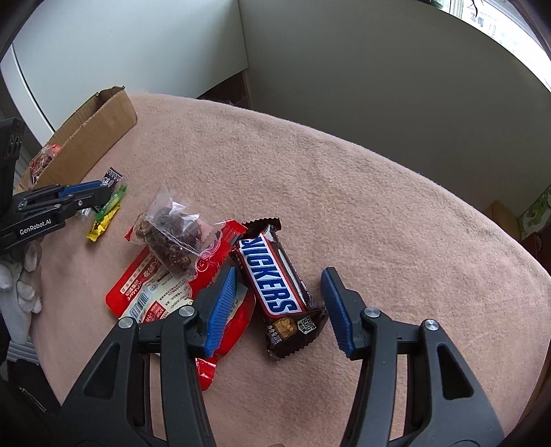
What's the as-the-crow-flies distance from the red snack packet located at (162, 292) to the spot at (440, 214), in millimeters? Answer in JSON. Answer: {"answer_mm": 214}
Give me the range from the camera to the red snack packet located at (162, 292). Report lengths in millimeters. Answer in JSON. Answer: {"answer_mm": 115}
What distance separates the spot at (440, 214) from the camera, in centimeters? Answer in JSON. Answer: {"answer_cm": 13.6}
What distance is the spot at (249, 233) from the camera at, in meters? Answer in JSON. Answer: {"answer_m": 0.124}
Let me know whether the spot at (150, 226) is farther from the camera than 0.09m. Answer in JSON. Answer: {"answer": true}
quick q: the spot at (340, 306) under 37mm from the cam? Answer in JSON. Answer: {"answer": false}
